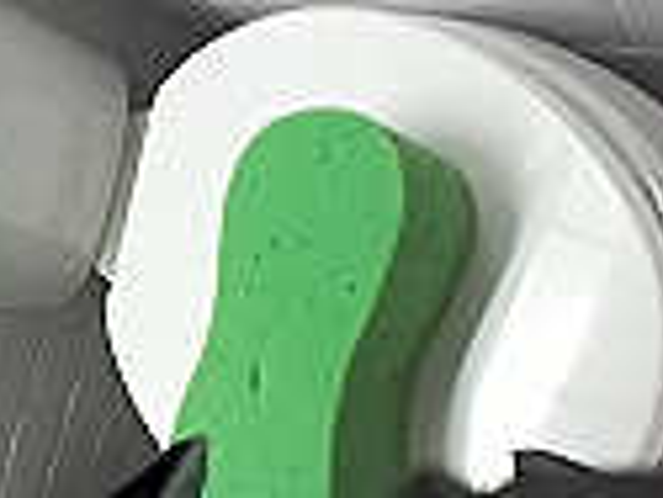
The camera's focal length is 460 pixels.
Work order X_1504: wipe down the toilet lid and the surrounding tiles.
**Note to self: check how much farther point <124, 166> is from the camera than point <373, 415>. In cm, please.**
34.7 centimetres

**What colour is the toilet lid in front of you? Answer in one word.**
White

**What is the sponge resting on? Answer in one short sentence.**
The sponge is on the closed white toilet lid.

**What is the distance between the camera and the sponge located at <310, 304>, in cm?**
21.8 centimetres

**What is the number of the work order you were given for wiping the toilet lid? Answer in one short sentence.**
The work order number is X_1504.

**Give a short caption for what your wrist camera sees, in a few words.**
Green sponge on a toilet lid

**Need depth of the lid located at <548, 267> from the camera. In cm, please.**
20.2 centimetres

